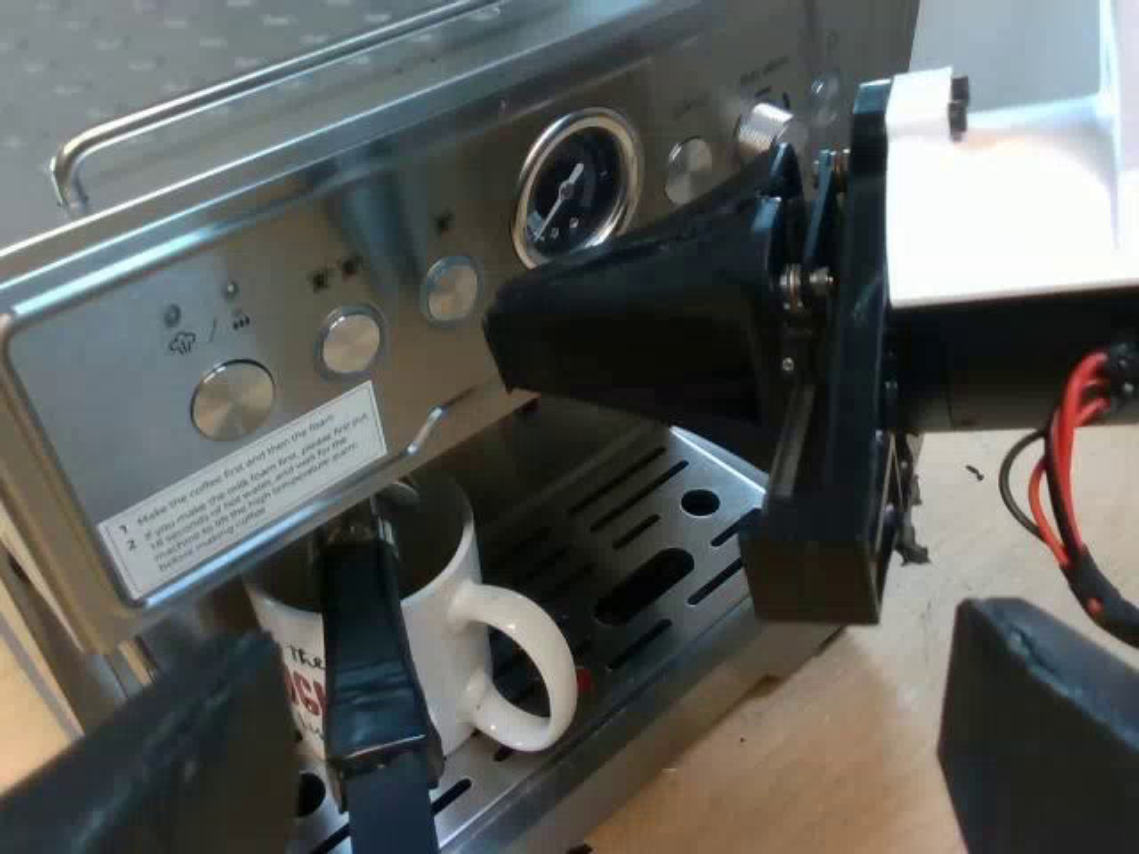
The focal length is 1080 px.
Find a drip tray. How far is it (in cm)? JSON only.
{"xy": [627, 550], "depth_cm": 49.1}
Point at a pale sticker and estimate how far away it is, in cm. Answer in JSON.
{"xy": [175, 529], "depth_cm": 24.0}
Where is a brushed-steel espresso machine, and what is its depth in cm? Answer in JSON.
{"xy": [282, 257], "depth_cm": 22.5}
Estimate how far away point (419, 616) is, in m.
0.355
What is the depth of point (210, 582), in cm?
25.4
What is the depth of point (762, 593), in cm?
16.9
